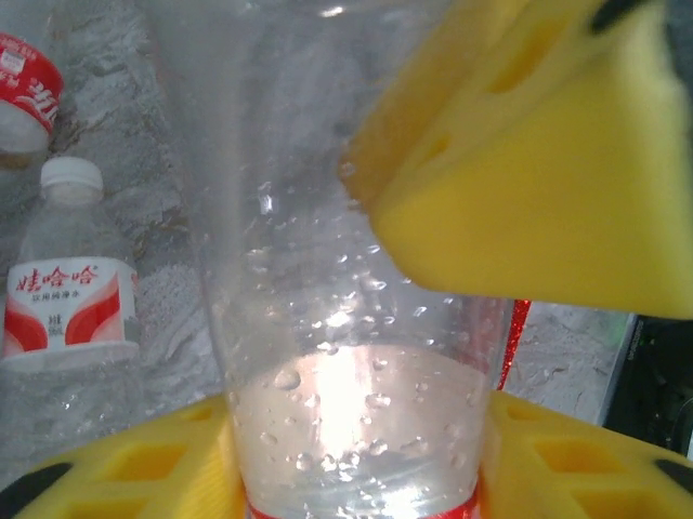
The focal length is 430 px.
**Question:** Camera-to-spot at pixel x=330, y=288 range?
[A] 4.8 cm [B] 7.2 cm
**Answer:** [B]

**Question:** How far does the camera sit from the spot at pixel x=584, y=315?
[A] 74.8 cm [B] 19.1 cm [C] 37.8 cm
**Answer:** [C]

**Question:** The spot at pixel x=335, y=256 or the spot at pixel x=28, y=177: which one is farther away from the camera?
[A] the spot at pixel x=28, y=177 [B] the spot at pixel x=335, y=256
**Answer:** [A]

**Question:** In this picture, how far from the camera is the spot at pixel x=480, y=372?
[A] 5.3 cm [B] 7.8 cm [C] 11.3 cm [D] 3.7 cm
**Answer:** [B]

**Question:** How far away does the spot at pixel x=280, y=369 sit from the point where this was shot?
[A] 15.0 cm [B] 7.1 cm
**Answer:** [B]

